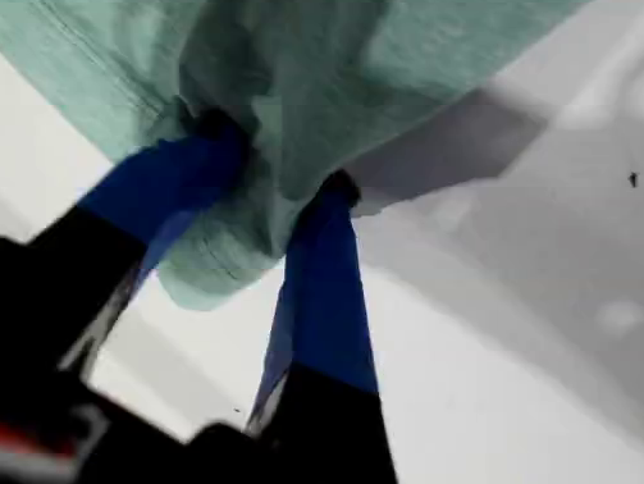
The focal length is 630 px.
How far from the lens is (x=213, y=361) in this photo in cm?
21.0

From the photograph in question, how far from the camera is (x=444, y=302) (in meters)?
0.146

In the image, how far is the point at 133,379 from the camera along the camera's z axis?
0.794 feet

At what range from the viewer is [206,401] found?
0.225 meters
